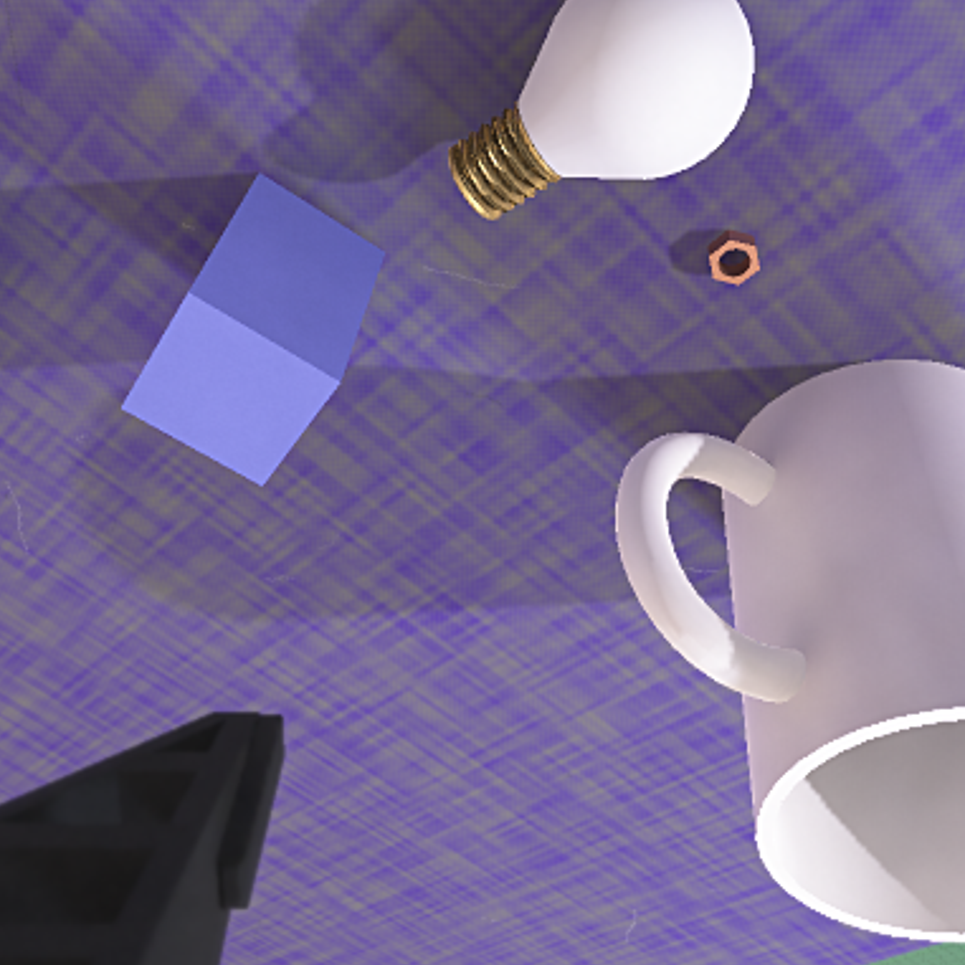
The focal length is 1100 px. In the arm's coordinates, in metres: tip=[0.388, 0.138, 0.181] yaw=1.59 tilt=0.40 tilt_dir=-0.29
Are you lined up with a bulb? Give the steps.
Bulb: at (616, 87)
Spot straight below the gripper: (655, 145)
Offset right in the picture ≈ -0.008 m
Offset up in the picture ≈ 0.009 m
Picture right, in the arm's axes = (cos(yaw), sin(yaw)) = (cos(1.59), sin(1.59)) = (-0.019, 1.000)
Picture up, in the arm's axes = (-sin(yaw), cos(yaw)) = (-1.000, -0.019)
Move = offset right × picture right + offset up × picture up = -0.008 × (-0.019, 1.000) + 0.009 × (-1.000, -0.019) = (-0.009, -0.008) m
Target = tip + move = (0.388, 0.138) + (-0.009, -0.008) = (0.379, 0.130) m
Length of the move = √((-0.009)² + (-0.008)²) = 0.012 m
Lined up (within 0.02 m)? 0.012 < 0.02, so yes
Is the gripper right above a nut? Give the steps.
Nut: at (735, 269)
Spot straight below the gripper: (655, 145)
Offset right in the picture ≈ 0.023 m
Offset up in the picture ≈ -0.041 m
Picture right, in the arm's axes = (cos(yaw), sin(yaw)) = (cos(1.59), sin(1.59)) = (-0.019, 1.000)
Picture up, in the arm's axes = (-sin(yaw), cos(yaw)) = (-1.000, -0.019)
Move = offset right × picture right + offset up × picture up = 0.023 × (-0.019, 1.000) + (-0.041) × (-1.000, -0.019) = (0.041, 0.024) m
Target = tip + move = (0.388, 0.138) + (0.041, 0.024) = (0.429, 0.162) m
Length of the move = √(0.041² + 0.024²) = 0.048 m
Lined up (within 0.02 m)? 0.048 ≥ 0.02, so no
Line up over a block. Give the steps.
Block: at (259, 333)
Spot straight below the gripper: (655, 145)
Offset right in the picture ≈ -0.069 m
Offset up in the picture ≈ -0.035 m
Picture right, in the arm's axes = (cos(yaw), sin(yaw)) = (cos(1.59), sin(1.59)) = (-0.019, 1.000)
Picture up, in the arm's axes = (-sin(yaw), cos(yaw)) = (-1.000, -0.019)
Move = offset right × picture right + offset up × picture up = -0.069 × (-0.019, 1.000) + (-0.035) × (-1.000, -0.019) = (0.036, -0.068) m
Target = tip + move = (0.388, 0.138) + (0.036, -0.068) = (0.424, 0.070) m
Length of the move = √(0.036² + (-0.068)²) = 0.077 m
Already lined up (within 0.02 m)? 0.077 ≥ 0.02, so no
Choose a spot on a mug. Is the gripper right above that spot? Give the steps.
Mug: at (900, 624)
Spot straight below the gripper: (655, 145)
Offset right in the picture ≈ 0.050 m
Offset up in the picture ≈ -0.067 m
Picture right, in the arm's axes = (cos(yaw), sin(yaw)) = (cos(1.59), sin(1.59)) = (-0.019, 1.000)
Picture up, in the arm's axes = (-sin(yaw), cos(yaw)) = (-1.000, -0.019)
Move = offset right × picture right + offset up × picture up = 0.050 × (-0.019, 1.000) + (-0.067) × (-1.000, -0.019) = (0.066, 0.051) m
Target = tip + move = (0.388, 0.138) + (0.066, 0.051) = (0.454, 0.189) m
Length of the move = √(0.066² + 0.051²) = 0.083 m
Lined up (within 0.02 m)? 0.083 ≥ 0.02, so no
